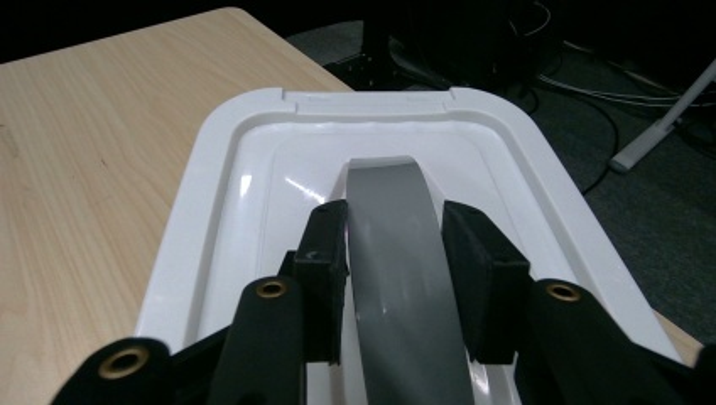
From the camera's viewpoint, is the spot at (135, 115) closer in than the spot at (196, 265)?
Answer:
No.
What's the distance from my viewpoint to the spot at (117, 112)? Reply in plain English.
Answer:
From the viewpoint of this photo, the spot at (117, 112) is 37.8cm away.
Work out how far the spot at (254, 179) is from the camera's viewpoint. Reply in plain English.
Answer:
The z-distance from the camera to the spot at (254, 179) is 16.3cm.
between the spot at (206, 365) and the spot at (571, 75) which is further from camera
Reply in plain English.
Answer:
Of the spot at (206, 365) and the spot at (571, 75), the one with the larger depth is the spot at (571, 75).
Depth reading at the spot at (416, 78)? Reply in plain English.
Answer:
The distance from the camera to the spot at (416, 78) is 164.4cm.
